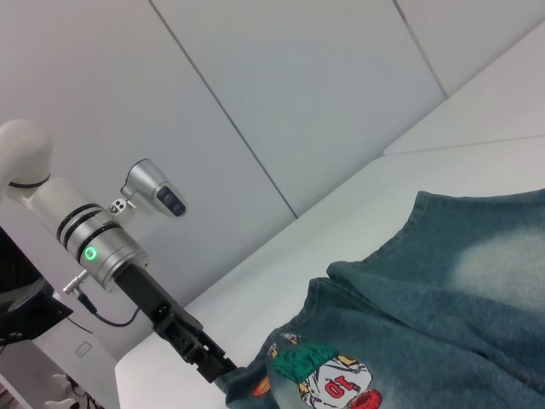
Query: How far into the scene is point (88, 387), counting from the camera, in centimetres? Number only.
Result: 157.4
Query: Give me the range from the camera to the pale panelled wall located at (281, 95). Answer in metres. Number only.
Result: 0.921
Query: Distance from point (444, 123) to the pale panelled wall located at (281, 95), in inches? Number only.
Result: 11.4
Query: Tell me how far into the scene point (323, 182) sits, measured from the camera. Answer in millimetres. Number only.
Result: 966
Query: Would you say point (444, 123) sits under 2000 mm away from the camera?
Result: Yes
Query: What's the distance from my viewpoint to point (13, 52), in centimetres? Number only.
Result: 76.6
